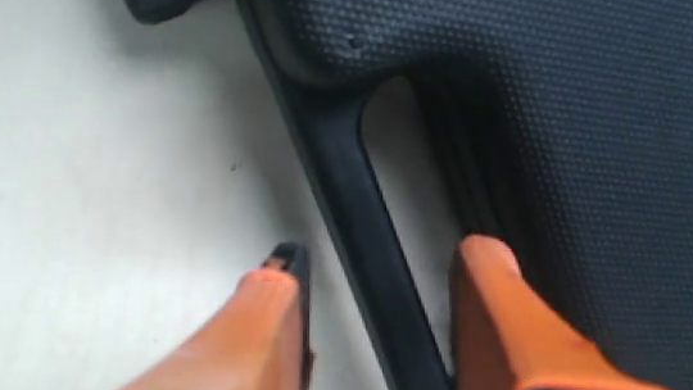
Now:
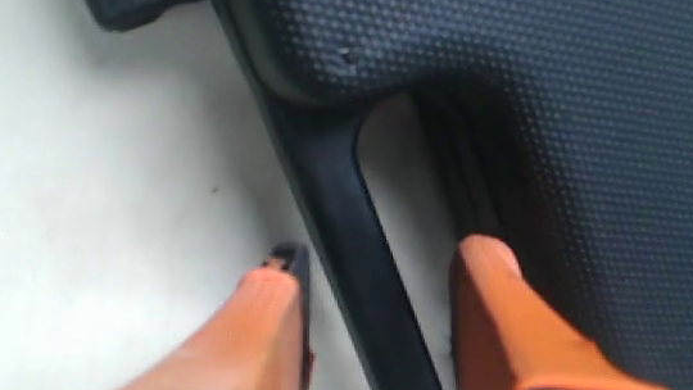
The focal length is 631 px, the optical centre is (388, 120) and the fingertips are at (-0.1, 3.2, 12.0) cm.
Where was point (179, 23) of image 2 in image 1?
[204, 17]
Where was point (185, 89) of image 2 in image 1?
[207, 77]
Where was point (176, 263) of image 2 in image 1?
[197, 238]
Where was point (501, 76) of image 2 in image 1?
[487, 59]
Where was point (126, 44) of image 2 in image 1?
[156, 37]
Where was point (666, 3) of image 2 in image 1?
out of view
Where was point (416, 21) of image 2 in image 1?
[412, 10]
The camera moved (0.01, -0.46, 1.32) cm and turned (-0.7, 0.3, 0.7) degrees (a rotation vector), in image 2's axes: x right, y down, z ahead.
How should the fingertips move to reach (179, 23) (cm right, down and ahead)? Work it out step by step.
In image 1: (204, 17)
Lens distortion: small
Corrected for the turn = (204, 17) rotated by (0.7, -0.3, -0.7) degrees = (199, 11)
Disparity in x = 199 - 179 = 20 px
Pixels from centre = 199 - 388 = -189 px
Depth = (focal length * move right - pixels from centre * move ahead) / disparity = (631 * 0.01 - (-189) * 1.32) / 20 = (6.31 - (-249.48)) / 20 = 255.79 / 20 = 12.8 cm
Right of the camera = (x - centre x) * depth / focal length = (179 - 388) * 12.8 / 631 = -4.2 cm
Down from the camera = (y - centre y) * depth / focal length = (23 - 120) * 12.8 / 631 = -2.0 cm
From the fingertips = (right, down, depth) - fingertips = (-4.2, -2.0, 12.8) - (-0.1, 3.2, 12.0) = (-4.1, -5.2, 0.8) cm
Would closing now pinch that exact spot? no
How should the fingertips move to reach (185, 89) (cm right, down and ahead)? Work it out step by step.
In image 1: (207, 77)
Lens distortion: small
Corrected for the turn = (207, 77) rotated by (0.7, -0.3, -0.7) degrees = (203, 71)
Disparity in x = 203 - 185 = 18 px
Pixels from centre = 203 - 388 = -185 px
Depth = (focal length * move right - pixels from centre * move ahead) / disparity = (631 * 0.01 - (-185) * 1.32) / 18 = (6.31 - (-244.2)) / 18 = 250.51 / 18 = 13.9 cm
Right of the camera = (x - centre x) * depth / focal length = (185 - 388) * 13.9 / 631 = -4.5 cm
Down from the camera = (y - centre y) * depth / focal length = (89 - 120) * 13.9 / 631 = -0.7 cm
From the fingertips = (right, down, depth) - fingertips = (-4.5, -0.7, 13.9) - (-0.1, 3.2, 12.0) = (-4.4, -3.9, 1.9) cm
Would closing now pinch that exact spot? no
